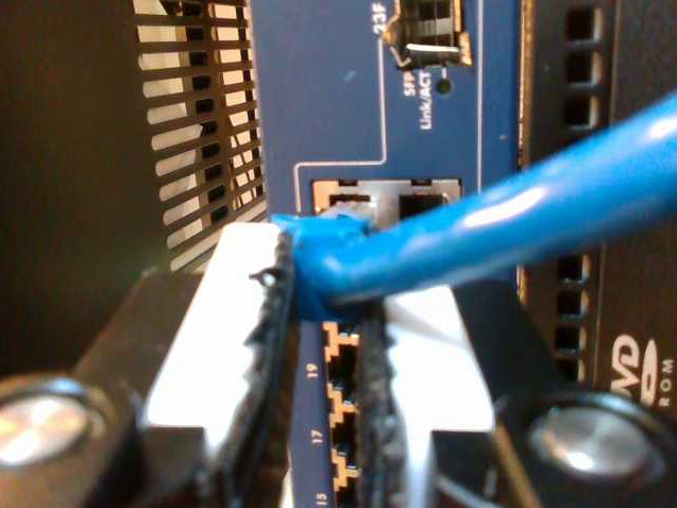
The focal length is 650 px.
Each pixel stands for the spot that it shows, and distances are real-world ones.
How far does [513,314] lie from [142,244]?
11.17 inches

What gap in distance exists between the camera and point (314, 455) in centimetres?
12.9

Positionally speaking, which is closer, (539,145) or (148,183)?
(539,145)

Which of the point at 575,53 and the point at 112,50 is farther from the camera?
the point at 112,50

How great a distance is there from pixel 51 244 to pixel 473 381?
24.6 cm

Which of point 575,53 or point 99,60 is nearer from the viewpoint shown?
point 575,53

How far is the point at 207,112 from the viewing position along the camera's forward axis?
40.3cm

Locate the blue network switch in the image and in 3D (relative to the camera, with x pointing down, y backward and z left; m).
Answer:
(371, 104), at (-0.024, -0.103, -0.005)

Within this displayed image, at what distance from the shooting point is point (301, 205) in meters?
0.11

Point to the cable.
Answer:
(508, 206)

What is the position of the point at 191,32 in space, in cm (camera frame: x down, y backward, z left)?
(-12.9, -38.1, 8.6)

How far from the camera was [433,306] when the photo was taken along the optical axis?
8.5cm

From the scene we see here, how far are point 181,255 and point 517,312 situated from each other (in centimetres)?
31.3

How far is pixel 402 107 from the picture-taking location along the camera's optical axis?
10.2cm

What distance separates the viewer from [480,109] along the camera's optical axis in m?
0.10

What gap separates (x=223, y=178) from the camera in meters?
0.43

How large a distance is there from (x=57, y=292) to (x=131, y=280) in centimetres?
5.1

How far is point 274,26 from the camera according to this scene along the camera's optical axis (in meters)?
0.10

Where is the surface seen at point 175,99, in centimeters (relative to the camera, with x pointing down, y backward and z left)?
(-8.7, -36.6, 9.1)
